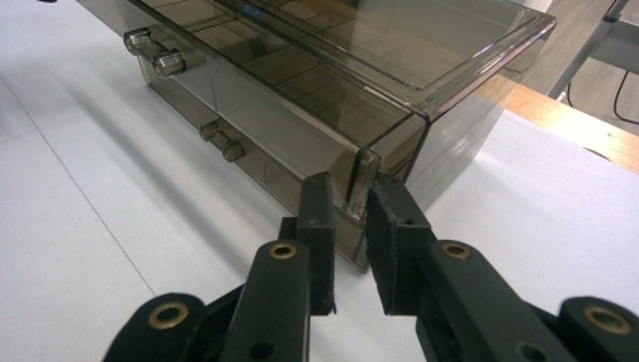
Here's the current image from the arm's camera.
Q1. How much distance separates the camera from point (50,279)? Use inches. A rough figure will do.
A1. 6 in from the camera.

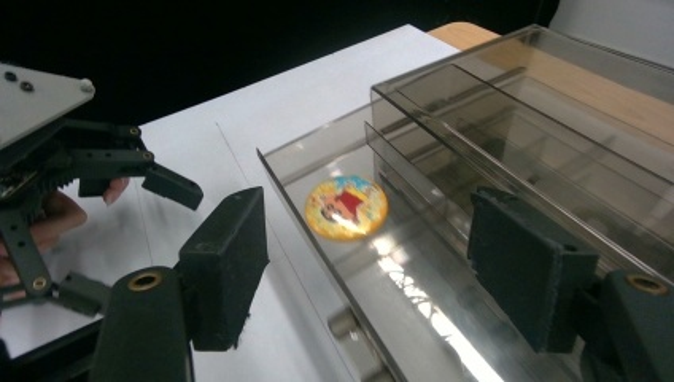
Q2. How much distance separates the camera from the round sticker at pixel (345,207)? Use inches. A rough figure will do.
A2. 7 in from the camera.

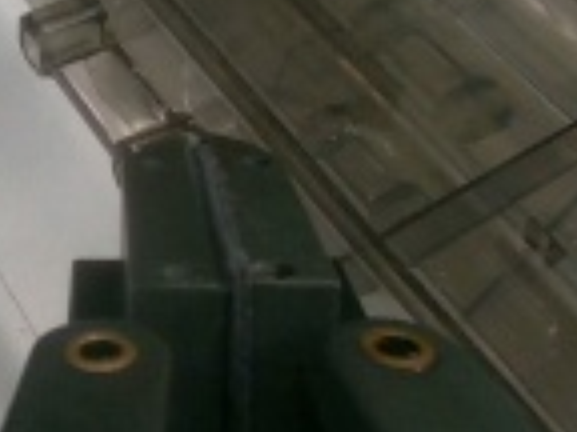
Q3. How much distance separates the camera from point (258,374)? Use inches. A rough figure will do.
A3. 3 in from the camera.

